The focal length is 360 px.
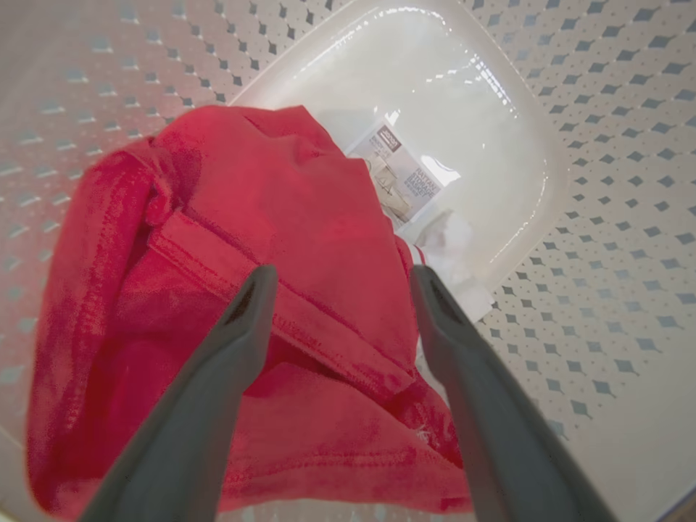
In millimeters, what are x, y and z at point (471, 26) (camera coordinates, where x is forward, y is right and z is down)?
(191, 70, -132)

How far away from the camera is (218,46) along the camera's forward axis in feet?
0.54

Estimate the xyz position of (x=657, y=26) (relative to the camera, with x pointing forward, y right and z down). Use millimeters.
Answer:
(130, 125, -95)

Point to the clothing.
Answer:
(219,217)

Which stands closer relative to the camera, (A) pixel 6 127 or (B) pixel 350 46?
(A) pixel 6 127

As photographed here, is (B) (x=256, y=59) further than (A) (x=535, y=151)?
No

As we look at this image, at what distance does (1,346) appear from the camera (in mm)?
123

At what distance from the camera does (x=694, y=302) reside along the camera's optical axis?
0.12 metres

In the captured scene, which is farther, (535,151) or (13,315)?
(535,151)

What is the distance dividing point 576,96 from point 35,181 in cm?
25.6

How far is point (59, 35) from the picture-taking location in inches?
4.10

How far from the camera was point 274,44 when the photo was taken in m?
0.18

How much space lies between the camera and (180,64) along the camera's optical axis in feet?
0.51

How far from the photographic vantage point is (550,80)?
7.41 inches

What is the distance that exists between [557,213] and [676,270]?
78 mm

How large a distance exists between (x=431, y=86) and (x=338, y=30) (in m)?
0.06

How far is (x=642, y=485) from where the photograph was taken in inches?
4.08

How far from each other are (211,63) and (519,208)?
0.19 meters
